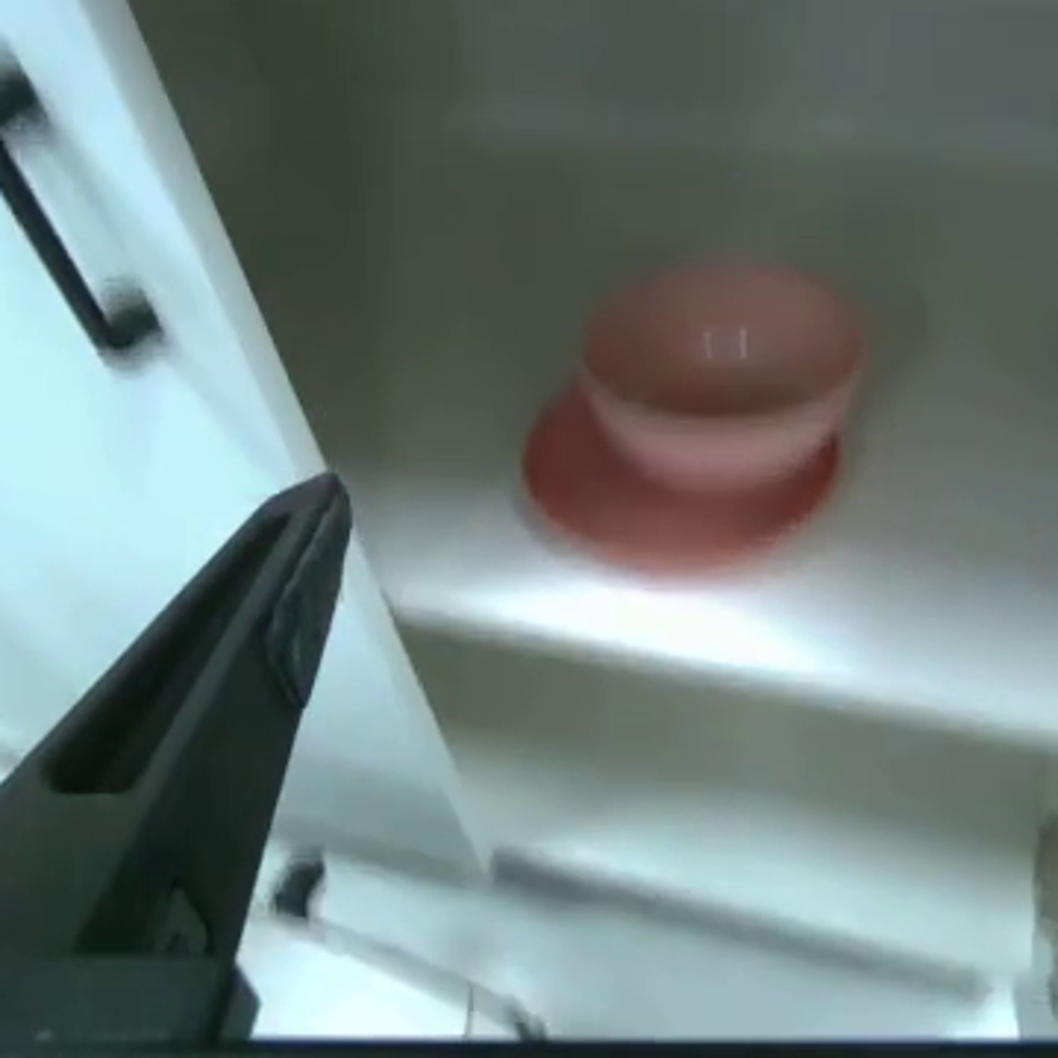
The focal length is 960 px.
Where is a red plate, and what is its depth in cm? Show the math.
Position in the image: (659, 530)
Edge pixels: (523, 466), (806, 517)
Size in pixels = √((806 - 523)² + (517 - 466)²) = 288 px
True size ≈ 15.0 cm
Distance = focal length · true size / size in pixels = 960 · 15.0 / 288 = 50.0 cm
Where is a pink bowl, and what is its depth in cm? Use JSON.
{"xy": [724, 348], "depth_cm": 52.8}
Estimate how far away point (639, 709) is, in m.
0.727
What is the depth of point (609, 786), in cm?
69.9
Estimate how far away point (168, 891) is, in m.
0.076
